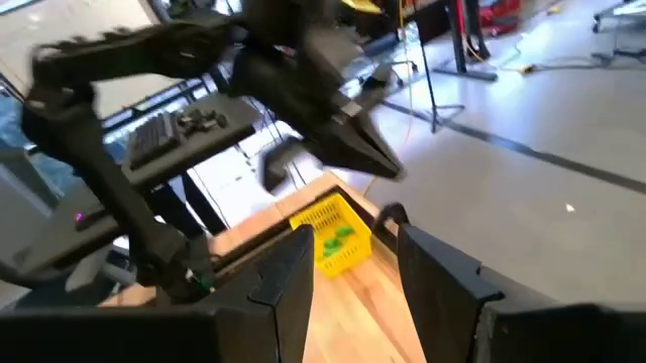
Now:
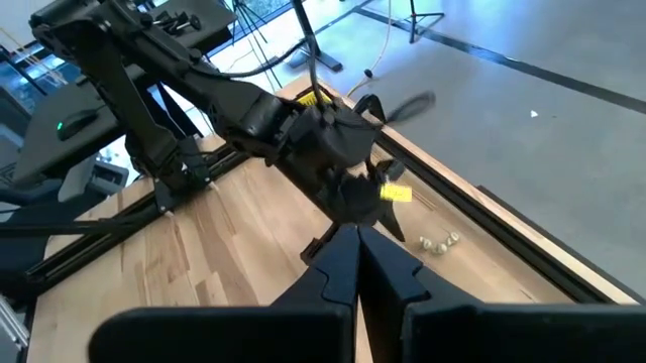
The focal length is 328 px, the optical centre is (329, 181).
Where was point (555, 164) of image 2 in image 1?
[603, 267]
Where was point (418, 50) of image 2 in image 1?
[440, 140]
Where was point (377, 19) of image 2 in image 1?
[399, 111]
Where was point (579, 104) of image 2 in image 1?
[619, 199]
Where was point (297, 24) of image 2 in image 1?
hidden
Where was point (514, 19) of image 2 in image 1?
[534, 112]
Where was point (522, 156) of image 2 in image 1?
[562, 255]
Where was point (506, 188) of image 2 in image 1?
[547, 292]
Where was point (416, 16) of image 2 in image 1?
[436, 108]
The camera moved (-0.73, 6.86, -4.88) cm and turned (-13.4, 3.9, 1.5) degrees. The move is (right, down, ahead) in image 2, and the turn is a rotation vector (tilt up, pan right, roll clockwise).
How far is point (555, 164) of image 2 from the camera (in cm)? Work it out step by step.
Same point in image 1: (603, 267)
Lens distortion: small
Without the rotation = (603, 267) rotated by (13.4, -3.9, -1.5) degrees = (561, 180)
Shift in y = 180 - 164 = 16 px
Pixels from centre = 180 - 181 = -1 px
Depth = (focal length × move down - pixels from centre × move ahead) / shift = (328 × 6.86 - (-1) × (-4.88)) / 16 = (2250.08 - 4.88) / 16 = 2245.2 / 16 = 140.3 cm
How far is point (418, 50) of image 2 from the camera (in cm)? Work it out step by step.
Same point in image 1: (440, 140)
Lens distortion: small
Without the rotation = (440, 140) rotated by (13.4, -3.9, -1.5) degrees = (419, 57)
Shift in y = 57 - 50 = 7 px, too small to triangulate
Depth by eye ≈ 230.6 cm
